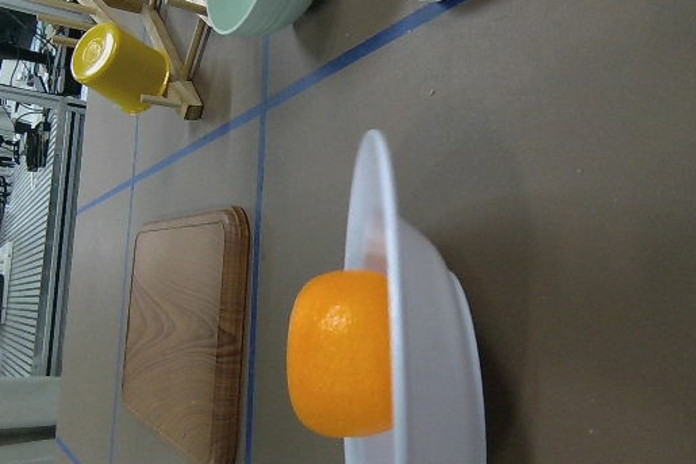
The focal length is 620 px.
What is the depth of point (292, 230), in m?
0.44
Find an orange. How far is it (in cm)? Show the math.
Position in the image: (338, 355)
Edge pixels: (334, 272), (341, 436)
Size in the image = sqrt((341 - 334)**2 + (436 - 272)**2) = 164 px
Physical size ~ 6.8 cm
Depth = focal length * physical size / size in the image = 620 * 6.8 / 164 = 25.7 cm
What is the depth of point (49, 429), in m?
1.55
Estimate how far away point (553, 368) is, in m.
0.24
